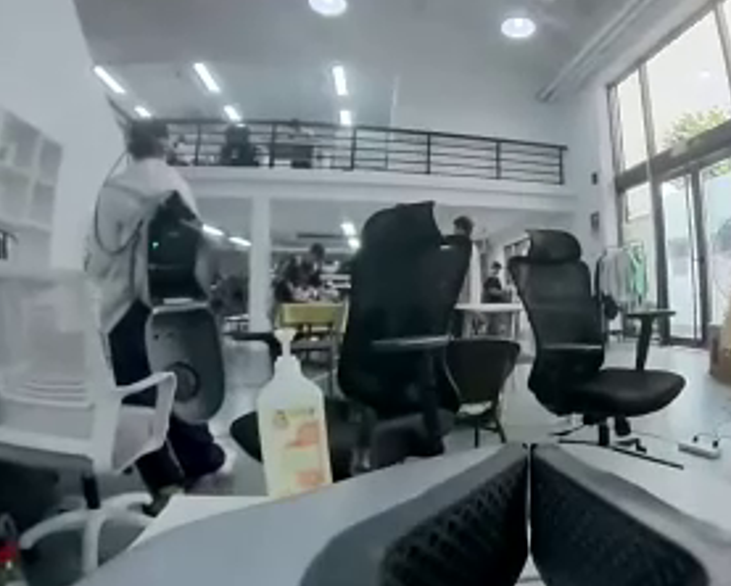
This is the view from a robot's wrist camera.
<question>Tell me how far into the scene the soap bottle at <294, 423> sits, measured from the camera.</question>
<answer>0.6 m.</answer>
<question>In this photo, does the spot at <534, 175> lie less than 10 m from the point the shot was taken from? Answer yes or no.</question>
<answer>Yes.</answer>
<question>How far does the camera sit from the spot at <468, 32>?</question>
<answer>5.9 m.</answer>
<question>Less than 2.1 m between the lens and the spot at <650, 180>? Answer yes or no.</question>
<answer>No.</answer>
<question>What's the depth to the spot at <634, 384>?</question>
<answer>1.3 m.</answer>
<question>The spot at <676, 241> and the spot at <420, 355>: distance?</question>
<answer>4.9 m.</answer>
